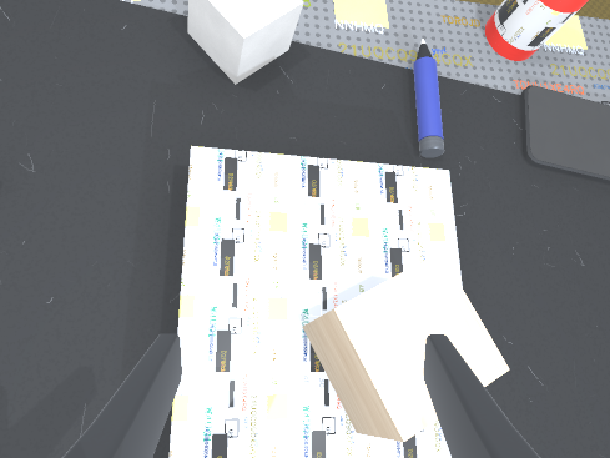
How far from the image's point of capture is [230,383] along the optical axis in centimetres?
27.1

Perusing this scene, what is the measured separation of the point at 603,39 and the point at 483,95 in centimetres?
16.0

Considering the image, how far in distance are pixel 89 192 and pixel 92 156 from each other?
0.081 feet

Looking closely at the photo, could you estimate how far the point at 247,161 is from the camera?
31.1 centimetres

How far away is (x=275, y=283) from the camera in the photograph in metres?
0.292

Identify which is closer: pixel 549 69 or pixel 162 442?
pixel 162 442

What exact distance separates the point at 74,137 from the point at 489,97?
0.315m

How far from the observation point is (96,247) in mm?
311

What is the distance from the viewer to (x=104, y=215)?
1.044ft

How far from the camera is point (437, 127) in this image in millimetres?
375

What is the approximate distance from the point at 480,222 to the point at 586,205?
9.9cm

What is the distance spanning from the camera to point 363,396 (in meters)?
0.243

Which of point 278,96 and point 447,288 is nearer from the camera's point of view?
point 447,288

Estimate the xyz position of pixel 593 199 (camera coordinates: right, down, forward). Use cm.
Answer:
(23.0, -2.4, 41.1)

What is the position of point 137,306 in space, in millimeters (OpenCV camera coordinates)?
(-99, 45, 307)

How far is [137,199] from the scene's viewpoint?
1.070 ft

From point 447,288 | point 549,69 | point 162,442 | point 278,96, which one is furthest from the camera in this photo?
point 549,69
